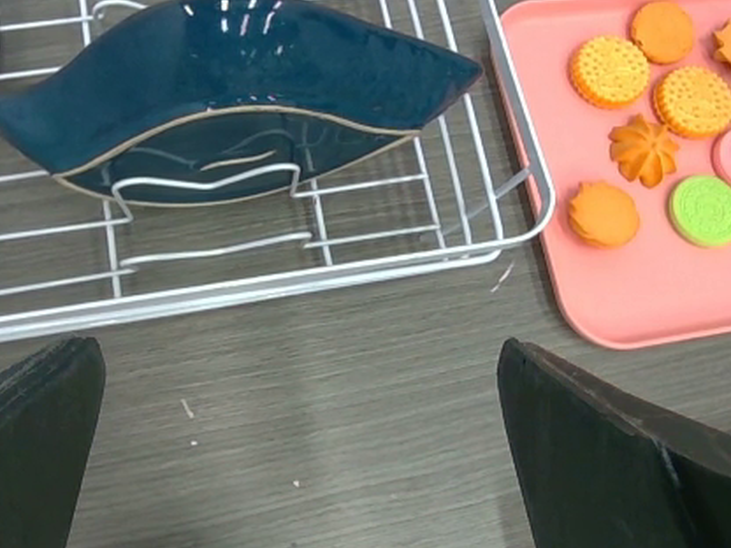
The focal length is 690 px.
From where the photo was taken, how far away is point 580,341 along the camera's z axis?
0.389 m

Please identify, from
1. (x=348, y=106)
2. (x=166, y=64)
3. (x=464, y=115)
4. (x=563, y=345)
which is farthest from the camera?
(x=464, y=115)

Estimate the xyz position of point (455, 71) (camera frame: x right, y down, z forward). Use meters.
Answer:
(0.038, -0.087, 0.299)

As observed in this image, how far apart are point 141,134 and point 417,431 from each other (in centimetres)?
20.4

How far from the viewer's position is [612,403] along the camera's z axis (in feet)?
0.350

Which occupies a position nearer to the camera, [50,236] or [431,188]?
[50,236]

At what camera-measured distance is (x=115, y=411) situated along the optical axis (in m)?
0.338

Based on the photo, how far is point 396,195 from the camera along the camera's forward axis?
0.391 metres

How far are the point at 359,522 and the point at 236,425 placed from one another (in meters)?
0.078

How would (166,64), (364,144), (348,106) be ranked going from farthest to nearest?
(364,144) → (348,106) → (166,64)

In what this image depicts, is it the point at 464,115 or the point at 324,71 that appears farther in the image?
the point at 464,115

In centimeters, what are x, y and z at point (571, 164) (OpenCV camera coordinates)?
(12.1, -6.5, 41.7)

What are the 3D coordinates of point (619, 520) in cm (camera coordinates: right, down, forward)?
(3.4, 3.4, 9.6)

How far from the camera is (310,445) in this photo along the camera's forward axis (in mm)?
350

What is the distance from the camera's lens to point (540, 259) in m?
0.399

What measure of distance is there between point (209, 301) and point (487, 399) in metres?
0.156

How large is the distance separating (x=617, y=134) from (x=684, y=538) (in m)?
0.379

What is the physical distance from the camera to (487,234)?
396 mm

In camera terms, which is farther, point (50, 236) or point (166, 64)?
point (50, 236)

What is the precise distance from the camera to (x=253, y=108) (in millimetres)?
255

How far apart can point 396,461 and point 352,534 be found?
4.2 cm

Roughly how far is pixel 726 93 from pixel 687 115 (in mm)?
31

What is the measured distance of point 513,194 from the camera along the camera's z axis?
1.332 ft
